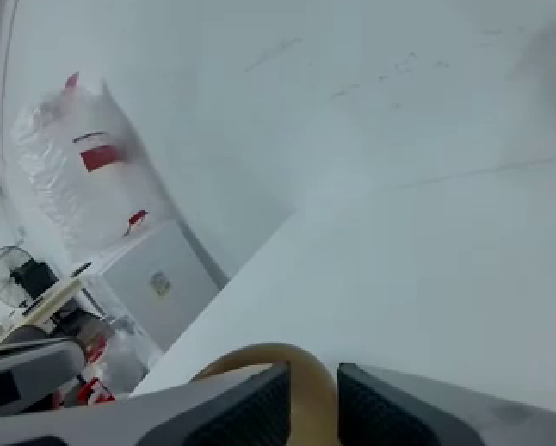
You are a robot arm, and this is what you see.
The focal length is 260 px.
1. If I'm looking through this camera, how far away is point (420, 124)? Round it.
0.37 meters
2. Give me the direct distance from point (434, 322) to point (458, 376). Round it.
0.05 meters
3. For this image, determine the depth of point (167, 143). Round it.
0.69 meters
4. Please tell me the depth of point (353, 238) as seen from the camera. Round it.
0.35 meters
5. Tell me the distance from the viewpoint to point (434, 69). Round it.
0.32 meters
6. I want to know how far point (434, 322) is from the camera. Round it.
0.17 meters
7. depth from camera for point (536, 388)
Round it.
0.09 meters
